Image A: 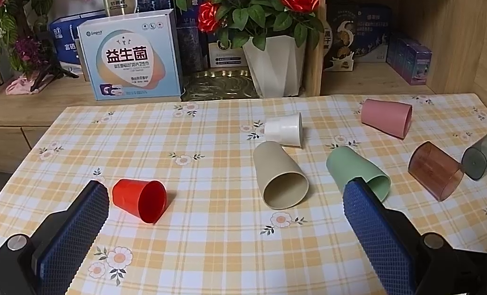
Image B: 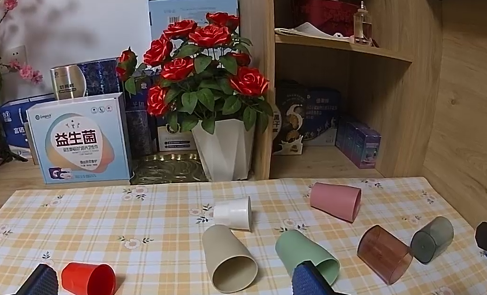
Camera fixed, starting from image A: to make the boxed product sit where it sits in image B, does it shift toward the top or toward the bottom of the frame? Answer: Toward the bottom
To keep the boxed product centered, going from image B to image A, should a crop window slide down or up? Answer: Up
